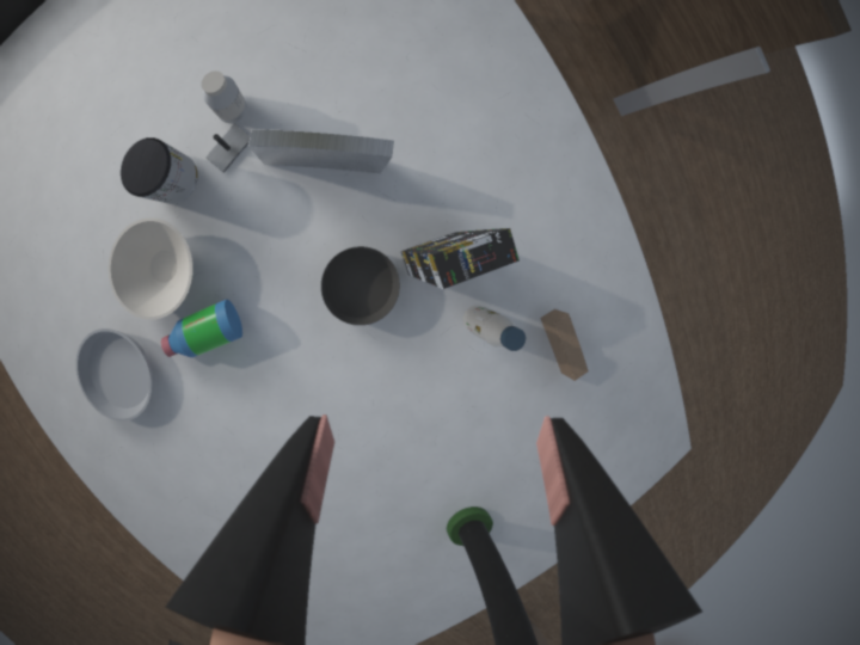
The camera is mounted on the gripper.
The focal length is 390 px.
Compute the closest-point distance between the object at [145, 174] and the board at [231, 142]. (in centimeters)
About 1.8 cm.
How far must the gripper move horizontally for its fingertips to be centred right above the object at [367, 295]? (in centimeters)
About 1.0 cm.
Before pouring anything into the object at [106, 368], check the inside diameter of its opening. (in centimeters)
About 14.0 cm.
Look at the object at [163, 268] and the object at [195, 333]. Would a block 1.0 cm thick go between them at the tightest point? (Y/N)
Y.
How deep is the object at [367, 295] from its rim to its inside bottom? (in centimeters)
About 3.9 cm.
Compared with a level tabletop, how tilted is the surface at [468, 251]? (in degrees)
About 0 deg.
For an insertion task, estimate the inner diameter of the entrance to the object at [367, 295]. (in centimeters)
About 10.4 cm.
